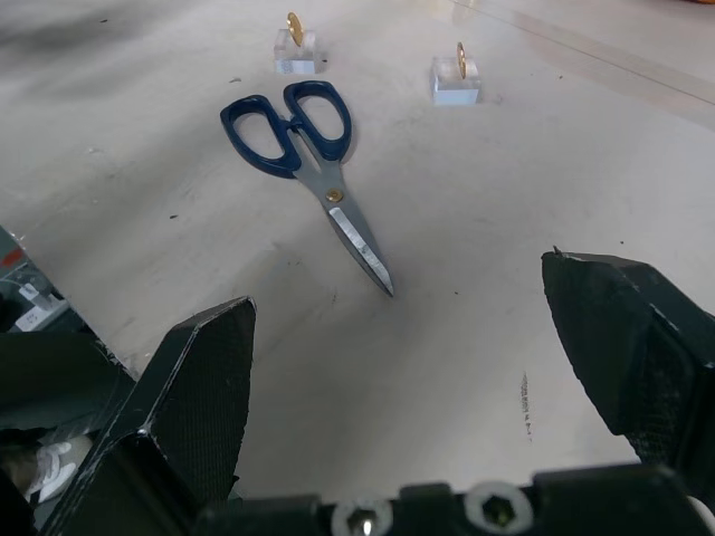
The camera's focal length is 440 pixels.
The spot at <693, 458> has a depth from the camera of 6.1 centimetres.
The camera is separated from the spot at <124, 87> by 29.9 centimetres.
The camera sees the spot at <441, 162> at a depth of 27.5 centimetres.
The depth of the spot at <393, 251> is 23.4 centimetres.
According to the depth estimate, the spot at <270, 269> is 22.5 centimetres from the camera.
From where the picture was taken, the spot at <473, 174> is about 27.1 centimetres away.
